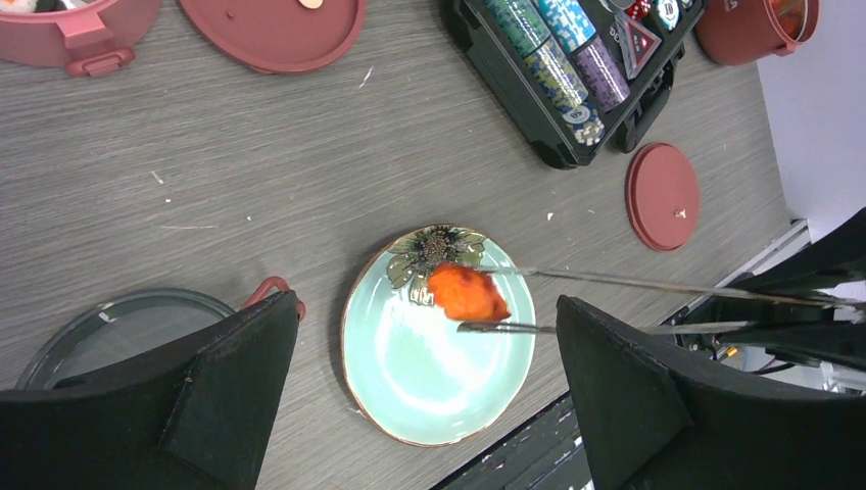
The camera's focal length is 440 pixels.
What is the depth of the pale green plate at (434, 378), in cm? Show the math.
Physical size ≈ 19.3 cm
Edges: (406, 235), (461, 438)
Size in the image = √((461 − 406)² + (438 − 235)²) = 210 px
Distance from the camera = focal length × physical size / size in the image = 440 × 19.3 / 210 = 40.4 cm
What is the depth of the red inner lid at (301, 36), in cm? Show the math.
Physical size ≈ 11.6 cm
Edges: (204, 36), (356, 36)
Size in the image = 356 − 204 = 152 px
Distance from the camera = focal length × physical size / size in the image = 440 × 11.6 / 152 = 33.6 cm
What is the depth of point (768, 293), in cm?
28.1
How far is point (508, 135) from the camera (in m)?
0.463
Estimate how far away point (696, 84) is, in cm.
62.4
